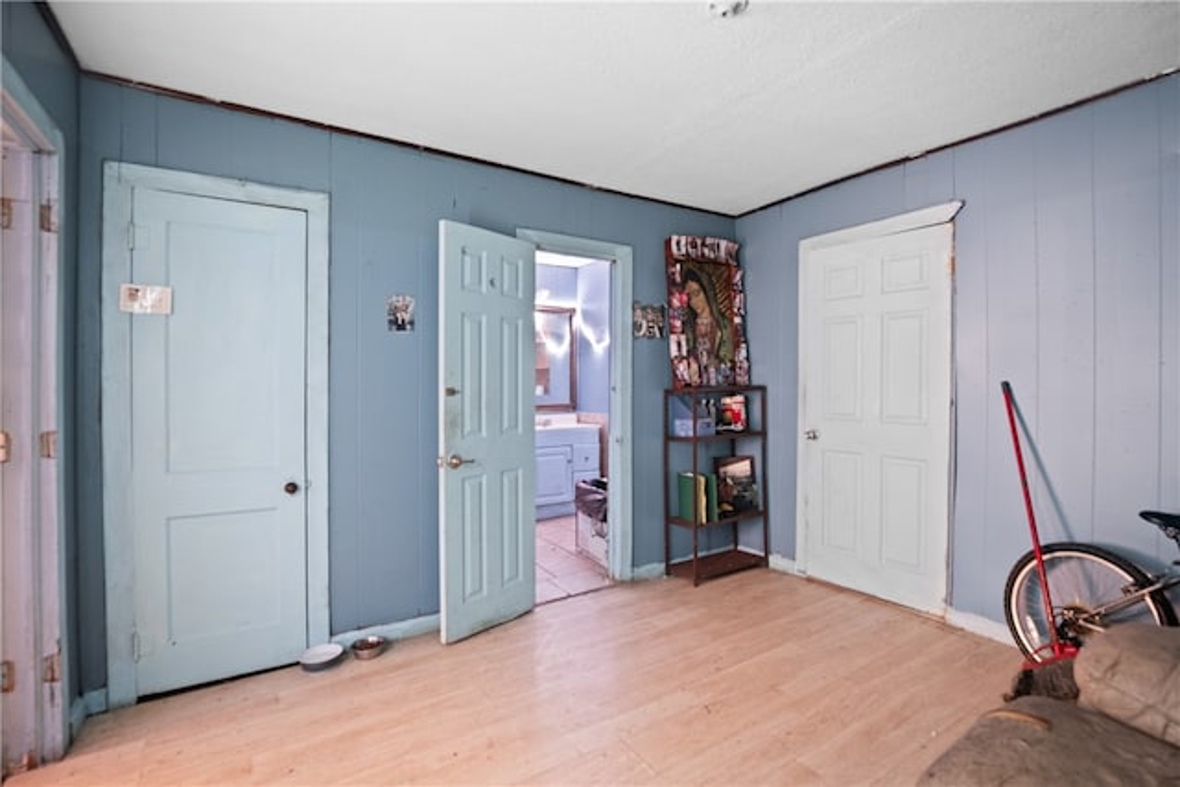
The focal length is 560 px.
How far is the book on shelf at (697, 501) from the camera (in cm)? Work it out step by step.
Edge pixels: (697, 472), (697, 524)
Physical span ≈ 33.8 cm
Apparent span = 524 - 472 = 52 px
Distance from the camera = focal length * physical span / apparent span = 560 * 33.8 / 52 = 364.0 cm
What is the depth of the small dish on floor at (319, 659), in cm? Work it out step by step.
Edge pixels: (299, 663), (346, 649)
Physical span ≈ 22.1 cm
Apparent span = sqrt((346 - 299)^2 + (663 - 649)^2) = 49 px
Distance from the camera = focal length * physical span / apparent span = 560 * 22.1 / 49 = 252.6 cm
